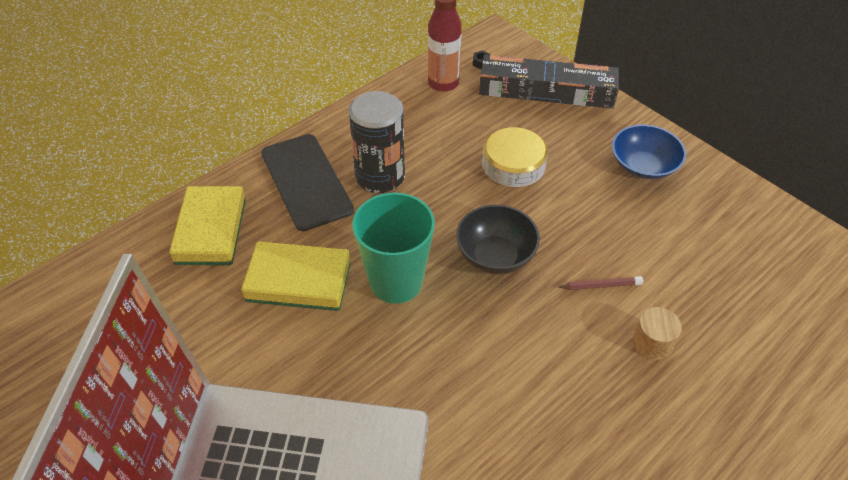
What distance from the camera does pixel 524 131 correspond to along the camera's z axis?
1031mm

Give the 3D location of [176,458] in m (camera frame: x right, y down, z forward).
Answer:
(-0.240, 0.212, 0.750)

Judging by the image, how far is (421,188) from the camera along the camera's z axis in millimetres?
1013

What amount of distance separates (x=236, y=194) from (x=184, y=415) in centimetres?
31.1

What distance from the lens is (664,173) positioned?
0.991 m

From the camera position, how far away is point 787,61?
1.202m

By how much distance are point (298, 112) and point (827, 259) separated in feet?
5.878

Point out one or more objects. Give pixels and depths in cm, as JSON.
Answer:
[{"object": "bottle", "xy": [444, 46], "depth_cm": 107.5}, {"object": "phone", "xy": [307, 182], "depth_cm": 100.9}]

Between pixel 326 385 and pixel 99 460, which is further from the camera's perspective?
pixel 326 385

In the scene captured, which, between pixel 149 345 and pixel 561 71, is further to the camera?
pixel 561 71

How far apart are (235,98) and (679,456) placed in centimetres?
202.1

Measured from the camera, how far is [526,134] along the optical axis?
1028 millimetres

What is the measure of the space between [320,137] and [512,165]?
27.4 cm

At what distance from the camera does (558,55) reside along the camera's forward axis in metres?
1.191

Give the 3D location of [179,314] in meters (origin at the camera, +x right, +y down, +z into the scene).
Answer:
(-0.280, 0.085, 0.887)

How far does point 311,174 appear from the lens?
1018 millimetres

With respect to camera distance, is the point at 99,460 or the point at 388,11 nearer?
the point at 99,460

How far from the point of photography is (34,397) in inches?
32.30
